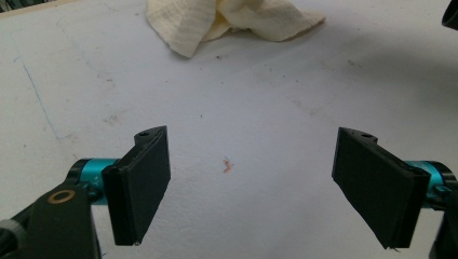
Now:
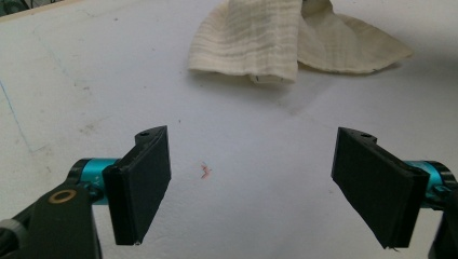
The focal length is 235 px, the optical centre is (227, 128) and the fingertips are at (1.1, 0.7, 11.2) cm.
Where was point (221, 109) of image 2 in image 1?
[242, 106]
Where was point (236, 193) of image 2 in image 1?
[257, 188]
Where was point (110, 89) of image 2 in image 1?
[133, 81]
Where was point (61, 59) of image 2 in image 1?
[84, 51]
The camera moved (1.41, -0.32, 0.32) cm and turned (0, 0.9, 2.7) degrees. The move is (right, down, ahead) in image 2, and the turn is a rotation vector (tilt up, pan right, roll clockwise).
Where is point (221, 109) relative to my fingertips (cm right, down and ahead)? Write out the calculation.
Match in image 1: (242, 106)
Lens distortion: small
With the camera's turn undone = (242, 106) rotated by (0, -0.9, -2.7) degrees = (237, 105)
Disparity in x = 237 - 221 = 16 px
Pixels from centre = 237 - 227 = 10 px
Depth = (focal length × move right - pixels from centre × move ahead) / disparity = (235 × 1.41 - 10 × 0.32) / 16 = (331.35 - 3.2) / 16 = 328.15 / 16 = 20.5 cm
Right of the camera = (x - centre x) × depth / focal length = (221 - 227) × 20.5 / 235 = -0.5 cm
Down from the camera = (y - centre y) × depth / focal length = (109 - 128) × 20.5 / 235 = -1.7 cm
Offset = (right, down, depth) - fingertips = (-0.5, -1.7, 20.5) - (1.1, 0.7, 11.2) = (-1.6, -2.4, 9.3) cm
Between the fingers? no
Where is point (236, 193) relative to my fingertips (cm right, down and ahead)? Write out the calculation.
Match in image 1: (257, 188)
Lens distortion: small
With the camera's turn undone = (257, 188) rotated by (0, -0.9, -2.7) degrees = (256, 186)
Disparity in x = 256 - 236 = 20 px
Pixels from centre = 256 - 227 = 29 px
Depth = (focal length × move right - pixels from centre × move ahead) / disparity = (235 × 1.41 - 29 × 0.32) / 20 = (331.35 - 9.28) / 20 = 322.07 / 20 = 16.1 cm
Right of the camera = (x - centre x) × depth / focal length = (236 - 227) × 16.1 / 235 = 0.6 cm
Down from the camera = (y - centre y) × depth / focal length = (193 - 128) × 16.1 / 235 = 4.5 cm
Offset = (right, down, depth) - fingertips = (0.6, 4.5, 16.1) - (1.1, 0.7, 11.2) = (-0.5, 3.8, 4.9) cm
Between the fingers? no
